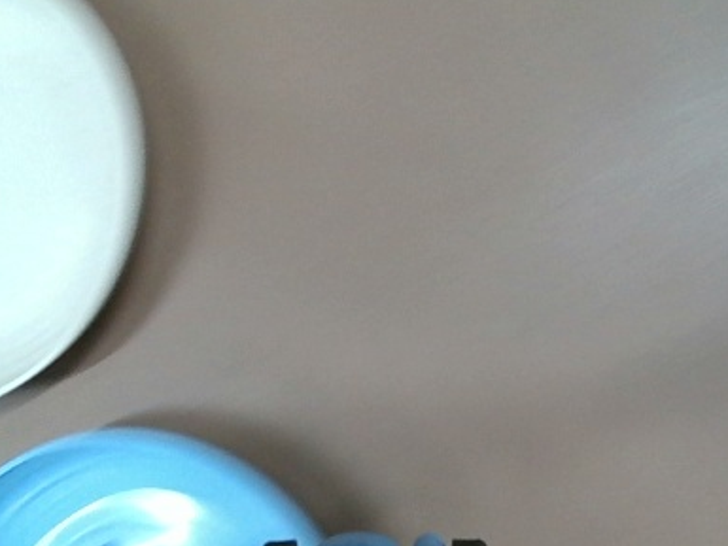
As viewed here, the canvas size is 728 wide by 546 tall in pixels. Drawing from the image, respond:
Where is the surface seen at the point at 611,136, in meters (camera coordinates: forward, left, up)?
(0.279, -0.096, 0.053)

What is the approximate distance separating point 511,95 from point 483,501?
161 millimetres

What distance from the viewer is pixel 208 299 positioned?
314 mm

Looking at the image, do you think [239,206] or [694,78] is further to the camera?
[239,206]

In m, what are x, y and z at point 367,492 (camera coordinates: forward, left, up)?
(0.292, -0.002, -0.089)

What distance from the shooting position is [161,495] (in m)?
0.301

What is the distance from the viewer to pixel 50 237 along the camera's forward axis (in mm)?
334

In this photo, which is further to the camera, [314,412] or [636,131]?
[314,412]

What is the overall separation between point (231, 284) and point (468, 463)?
0.401ft

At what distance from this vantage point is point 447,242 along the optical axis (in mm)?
291

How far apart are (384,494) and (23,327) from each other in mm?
176

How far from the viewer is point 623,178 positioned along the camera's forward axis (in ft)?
0.909

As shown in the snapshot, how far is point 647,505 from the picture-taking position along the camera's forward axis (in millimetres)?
267

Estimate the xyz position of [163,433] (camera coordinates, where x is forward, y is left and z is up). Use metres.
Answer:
(0.314, 0.084, -0.068)

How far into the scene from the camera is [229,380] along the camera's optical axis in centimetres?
30.9

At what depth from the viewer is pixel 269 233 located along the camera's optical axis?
1.014ft

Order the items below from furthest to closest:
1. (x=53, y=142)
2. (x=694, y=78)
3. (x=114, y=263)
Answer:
1. (x=53, y=142)
2. (x=114, y=263)
3. (x=694, y=78)

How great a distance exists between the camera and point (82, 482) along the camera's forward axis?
12.19 inches

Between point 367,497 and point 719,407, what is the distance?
0.463 feet

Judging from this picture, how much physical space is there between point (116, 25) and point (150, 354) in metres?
0.143

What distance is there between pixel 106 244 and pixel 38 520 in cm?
12.2

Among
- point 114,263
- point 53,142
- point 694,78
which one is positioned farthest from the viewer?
point 53,142
